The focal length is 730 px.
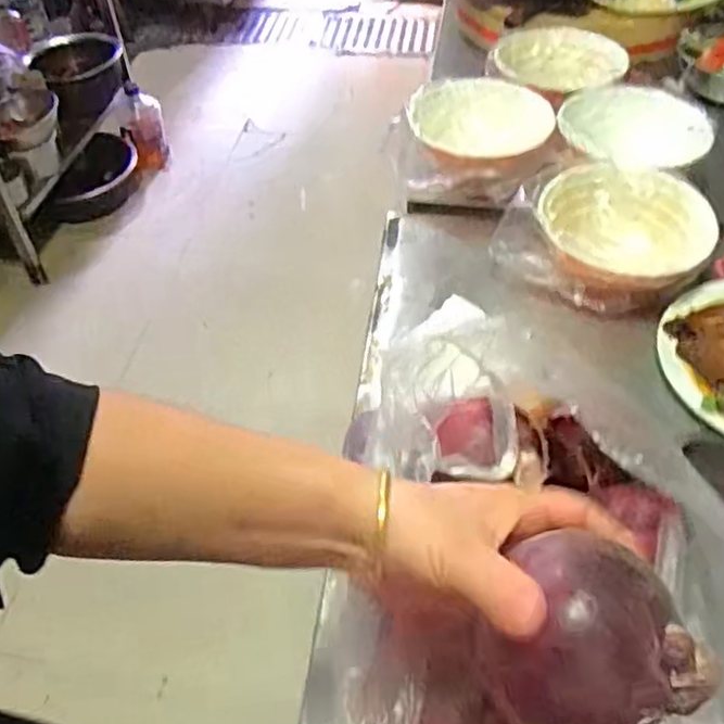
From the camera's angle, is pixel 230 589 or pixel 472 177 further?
pixel 230 589

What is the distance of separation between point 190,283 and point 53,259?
1.389 ft

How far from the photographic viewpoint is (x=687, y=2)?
1156 millimetres

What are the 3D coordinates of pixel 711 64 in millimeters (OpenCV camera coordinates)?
(510, -437, 1062)

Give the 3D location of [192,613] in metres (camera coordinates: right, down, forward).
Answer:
(-0.318, 0.464, 1.400)

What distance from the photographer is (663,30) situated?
117.2 cm

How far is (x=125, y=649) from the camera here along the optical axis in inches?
53.51

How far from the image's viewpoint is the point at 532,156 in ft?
2.998

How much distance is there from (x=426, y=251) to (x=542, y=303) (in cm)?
15.8

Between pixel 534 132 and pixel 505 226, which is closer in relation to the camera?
pixel 505 226

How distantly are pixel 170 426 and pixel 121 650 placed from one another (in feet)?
3.664

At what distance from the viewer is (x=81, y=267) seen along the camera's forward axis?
223.0 cm

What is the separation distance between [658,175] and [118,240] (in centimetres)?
183.7

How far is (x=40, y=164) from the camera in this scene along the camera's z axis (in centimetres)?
191.4

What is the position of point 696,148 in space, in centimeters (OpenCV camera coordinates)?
(42.3, -27.4, 93.0)

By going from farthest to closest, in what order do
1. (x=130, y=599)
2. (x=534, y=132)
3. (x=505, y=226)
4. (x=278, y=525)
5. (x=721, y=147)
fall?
(x=130, y=599), (x=721, y=147), (x=534, y=132), (x=505, y=226), (x=278, y=525)

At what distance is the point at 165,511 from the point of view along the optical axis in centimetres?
39.4

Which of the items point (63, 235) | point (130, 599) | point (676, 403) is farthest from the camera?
point (63, 235)

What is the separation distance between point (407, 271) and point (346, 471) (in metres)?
0.545

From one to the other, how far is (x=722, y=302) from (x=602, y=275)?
0.133 meters

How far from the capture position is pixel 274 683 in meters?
1.344

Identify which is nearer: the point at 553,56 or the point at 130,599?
the point at 553,56

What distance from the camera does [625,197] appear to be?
0.867m
